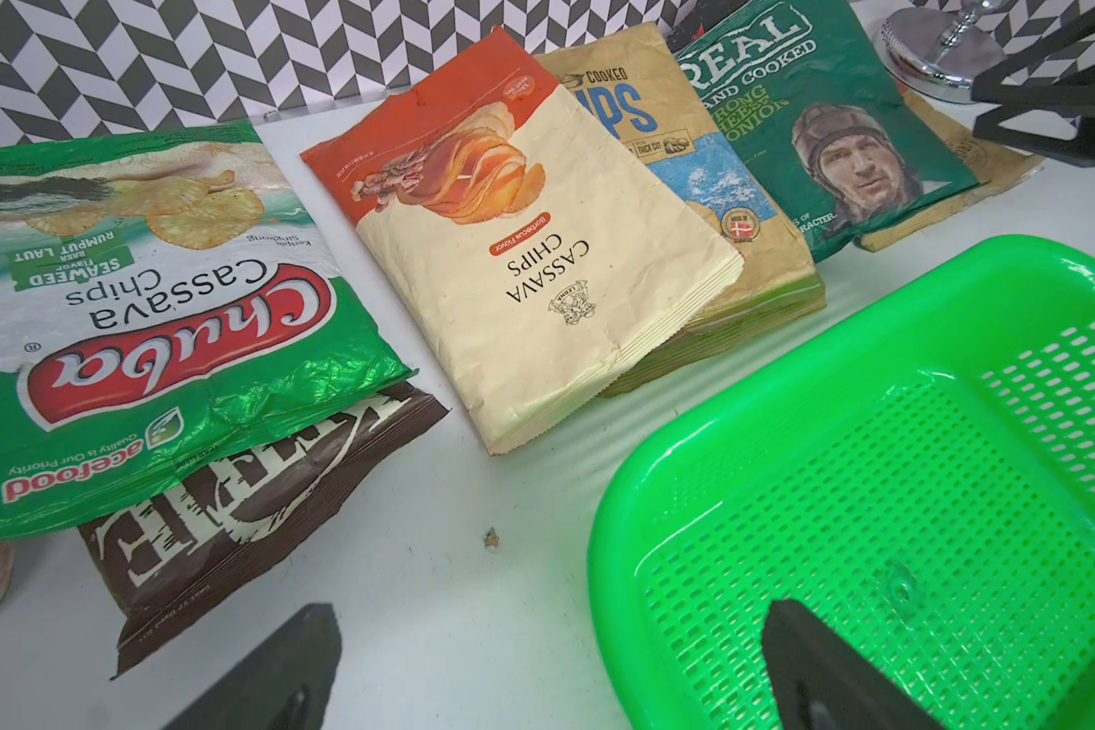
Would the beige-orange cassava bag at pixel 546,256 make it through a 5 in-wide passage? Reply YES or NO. NO
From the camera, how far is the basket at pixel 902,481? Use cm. 30.0
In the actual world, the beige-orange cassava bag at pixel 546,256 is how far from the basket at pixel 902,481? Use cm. 27.5
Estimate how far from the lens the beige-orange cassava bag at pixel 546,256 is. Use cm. 31.2
